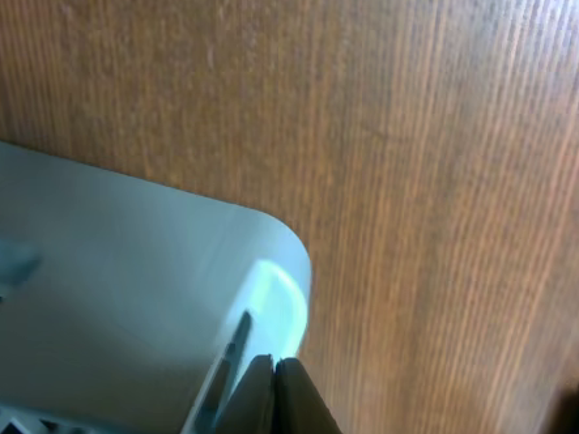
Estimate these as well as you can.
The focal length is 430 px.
Relative to the camera, point [307, 276] sits at a depth of 171 millimeters.
The distance between the lens and point [433, 298] is 179 millimeters.
Depth-wise, of point [322, 349] and point [315, 96], the nearer is point [315, 96].
Point [510, 318] has a depth from the camera of 181 millimeters.
Point [315, 96] and point [377, 232] sit about 58 millimeters from each other.
Point [322, 349] and point [433, 298] are 53 millimeters apart.
Going straight from point [510, 318] to point [43, 157] covers 199 millimeters.
